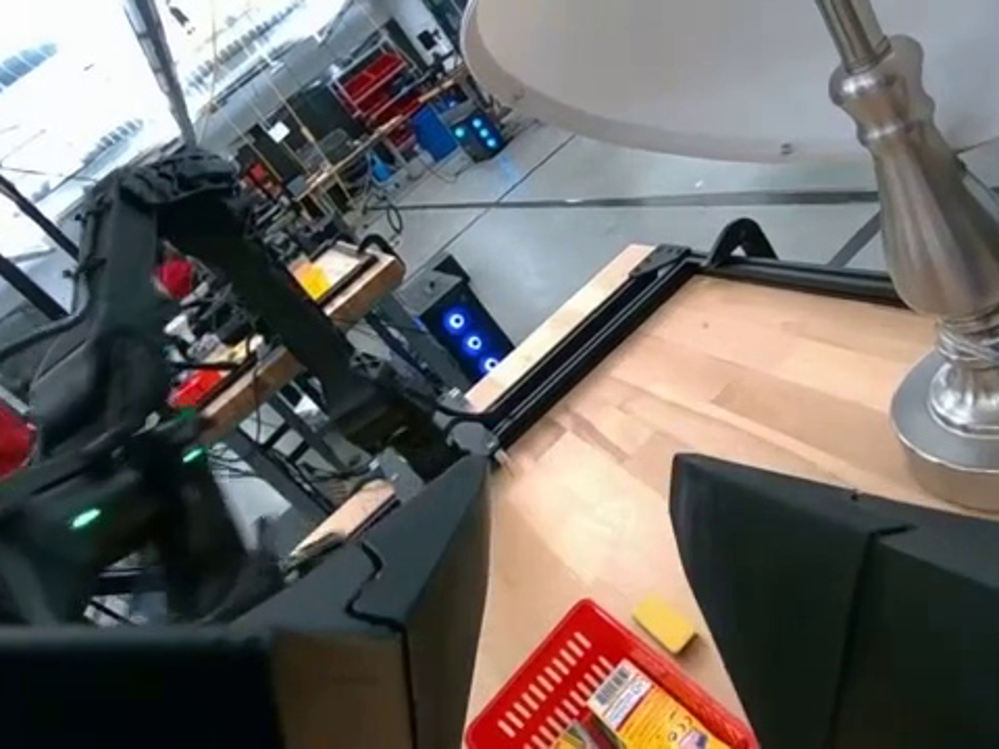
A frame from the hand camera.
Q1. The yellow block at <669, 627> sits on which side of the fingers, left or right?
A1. Right.

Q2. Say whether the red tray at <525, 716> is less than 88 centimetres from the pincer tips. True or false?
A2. True

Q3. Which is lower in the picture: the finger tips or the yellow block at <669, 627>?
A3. The yellow block at <669, 627>.

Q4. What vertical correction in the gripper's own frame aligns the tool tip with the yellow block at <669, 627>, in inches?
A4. Down 10.1 inches.

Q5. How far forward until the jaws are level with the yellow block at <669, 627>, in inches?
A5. Roughly 10.2 inches.

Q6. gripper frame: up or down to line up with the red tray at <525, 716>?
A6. Down.

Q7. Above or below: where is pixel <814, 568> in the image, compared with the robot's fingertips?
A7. Below.

